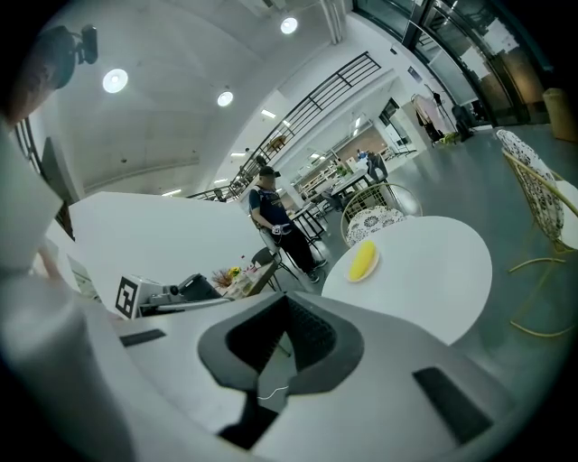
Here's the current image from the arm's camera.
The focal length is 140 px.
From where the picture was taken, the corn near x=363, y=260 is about 0.4m away.
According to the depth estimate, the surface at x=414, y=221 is 0.4m from the camera.
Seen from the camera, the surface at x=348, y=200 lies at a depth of 2.3m.
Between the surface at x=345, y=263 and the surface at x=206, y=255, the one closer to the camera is the surface at x=345, y=263.
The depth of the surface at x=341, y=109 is 3.4m.
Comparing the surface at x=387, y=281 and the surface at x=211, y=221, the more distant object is the surface at x=211, y=221.
